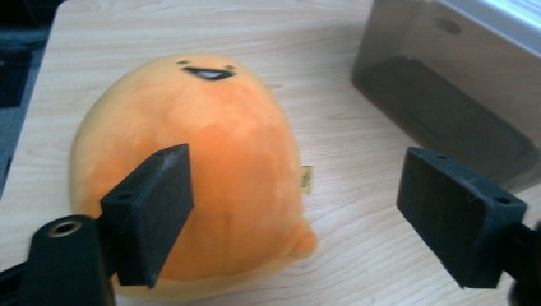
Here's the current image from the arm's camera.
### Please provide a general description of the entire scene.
Two dark gripper fingers are held open above a pale surface with a wood grain. A rounded orange item with a simple face lies on the left, partly behind one of the fingers. A translucent container stands at the upper right.

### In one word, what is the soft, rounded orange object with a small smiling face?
Plushie

### Where along the depth axis is the surface at column 273, row 167, counting from the camera?
5 inches.

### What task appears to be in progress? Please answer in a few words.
Reaching to grasp a soft item

### Let me know the depth of the toy at column 195, row 172.
4 inches.

### Camera-to-surface at column 46, row 175 range?
8 inches.

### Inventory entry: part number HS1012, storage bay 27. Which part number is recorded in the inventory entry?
The recorded part number is HS1012.

